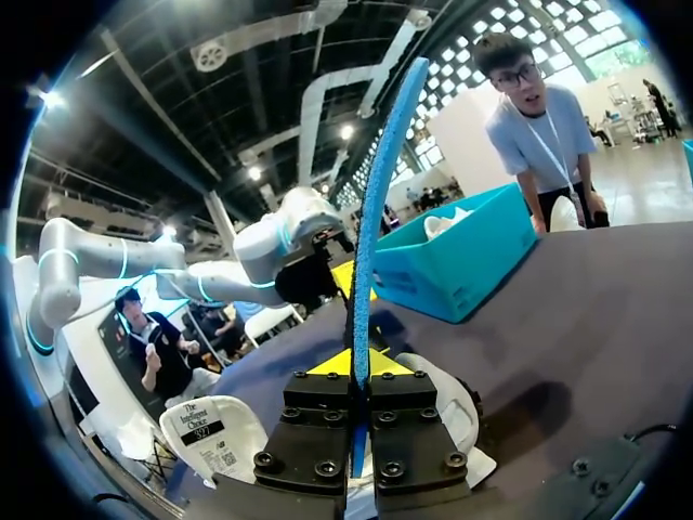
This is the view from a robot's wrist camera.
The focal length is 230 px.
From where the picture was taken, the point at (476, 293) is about 13.2 inches away.
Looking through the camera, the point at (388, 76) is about 160.1 inches away.
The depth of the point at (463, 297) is 12.9 inches.
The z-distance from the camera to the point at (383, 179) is 2.8 inches.
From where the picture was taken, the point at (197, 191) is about 176.6 inches away.
